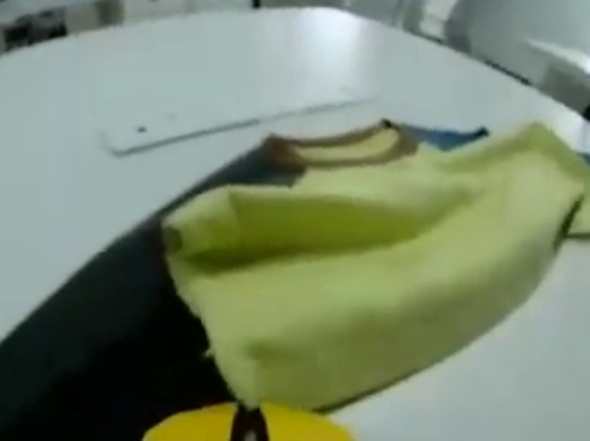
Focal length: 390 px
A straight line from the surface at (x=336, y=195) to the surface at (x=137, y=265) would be 0.104 meters long.
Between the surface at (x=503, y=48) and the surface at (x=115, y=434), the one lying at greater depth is the surface at (x=503, y=48).
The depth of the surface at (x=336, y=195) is 0.183 meters.
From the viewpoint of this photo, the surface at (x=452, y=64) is 0.636 meters away.
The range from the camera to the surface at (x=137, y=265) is 0.180 meters.
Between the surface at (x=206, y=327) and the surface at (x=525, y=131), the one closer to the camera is the surface at (x=206, y=327).
